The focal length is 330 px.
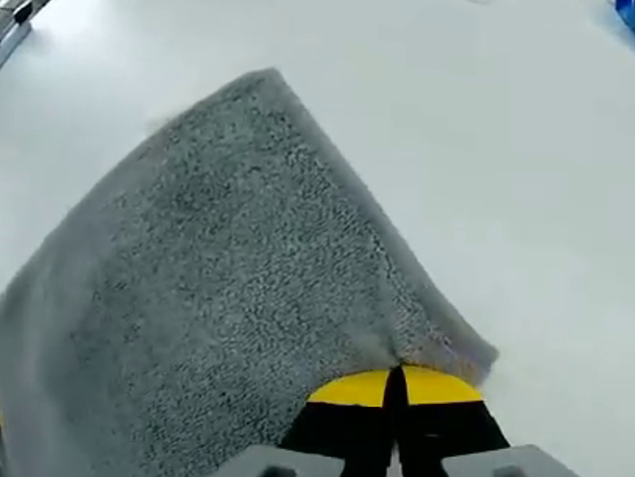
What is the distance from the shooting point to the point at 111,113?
18.6 centimetres

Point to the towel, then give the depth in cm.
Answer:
[212, 281], 12.4 cm

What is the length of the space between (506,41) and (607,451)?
0.869ft

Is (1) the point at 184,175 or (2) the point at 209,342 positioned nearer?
(2) the point at 209,342

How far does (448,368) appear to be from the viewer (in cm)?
11.2

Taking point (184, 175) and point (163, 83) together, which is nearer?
point (184, 175)

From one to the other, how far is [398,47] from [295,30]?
0.070m

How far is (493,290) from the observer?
0.412 feet

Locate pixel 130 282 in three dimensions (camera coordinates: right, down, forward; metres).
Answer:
(-0.084, 0.020, 0.129)

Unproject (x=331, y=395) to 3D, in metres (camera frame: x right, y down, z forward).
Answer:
(0.002, 0.046, 0.089)

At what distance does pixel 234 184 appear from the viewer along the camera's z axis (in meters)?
0.136

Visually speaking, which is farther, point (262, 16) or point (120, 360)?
point (262, 16)

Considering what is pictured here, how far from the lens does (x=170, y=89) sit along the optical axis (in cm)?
18.3

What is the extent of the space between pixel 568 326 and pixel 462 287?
58 millimetres

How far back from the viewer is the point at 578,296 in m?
0.118

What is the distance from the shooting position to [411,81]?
0.164m

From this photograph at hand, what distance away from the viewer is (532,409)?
0.107 meters

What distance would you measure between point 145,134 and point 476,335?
0.205 m
